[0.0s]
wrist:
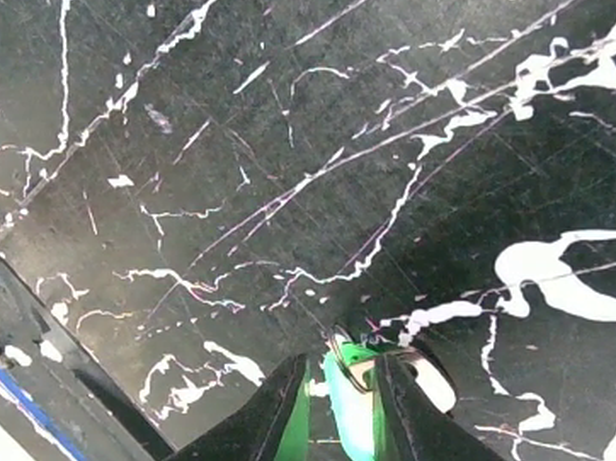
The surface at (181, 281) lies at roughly 0.19 m from the camera.
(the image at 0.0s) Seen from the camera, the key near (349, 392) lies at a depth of 0.16 m.
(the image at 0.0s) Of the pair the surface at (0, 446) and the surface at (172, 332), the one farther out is the surface at (0, 446).
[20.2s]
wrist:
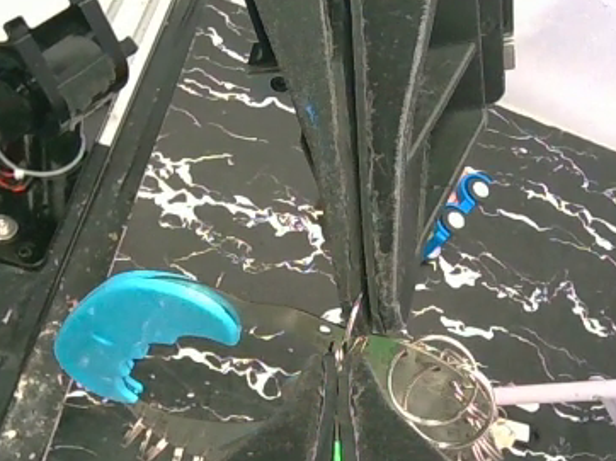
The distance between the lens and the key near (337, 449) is 0.09 m.
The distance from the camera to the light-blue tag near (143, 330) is 0.18 m.
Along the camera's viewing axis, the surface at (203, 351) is 0.50 m out.
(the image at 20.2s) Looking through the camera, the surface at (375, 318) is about 0.15 m away.
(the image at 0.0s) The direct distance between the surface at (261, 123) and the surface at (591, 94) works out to 0.06 m.
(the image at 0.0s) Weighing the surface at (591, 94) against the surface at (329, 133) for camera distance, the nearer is the surface at (591, 94).
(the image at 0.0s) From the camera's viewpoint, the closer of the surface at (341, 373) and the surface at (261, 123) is the surface at (261, 123).
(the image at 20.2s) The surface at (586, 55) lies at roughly 0.73 m from the camera.
